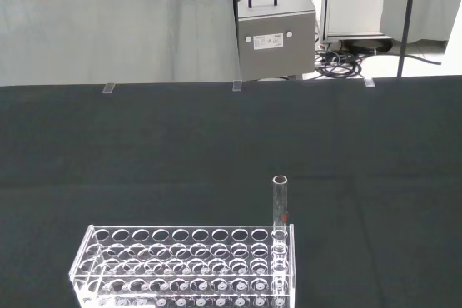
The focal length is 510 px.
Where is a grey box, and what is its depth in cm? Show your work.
Location: (276, 37)
Edge pixels: (238, 40), (314, 40)
Span in the image = 314 - 238 = 76 px
Physical span ≈ 27.0 cm
Distance from the camera = focal length · physical span / span in the image = 510 · 27.0 / 76 = 181.2 cm
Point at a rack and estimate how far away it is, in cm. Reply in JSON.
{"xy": [185, 271], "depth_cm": 64.3}
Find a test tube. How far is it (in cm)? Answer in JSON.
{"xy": [280, 212], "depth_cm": 57.7}
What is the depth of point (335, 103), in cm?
98.5
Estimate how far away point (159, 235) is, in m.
0.695
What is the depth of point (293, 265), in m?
0.592
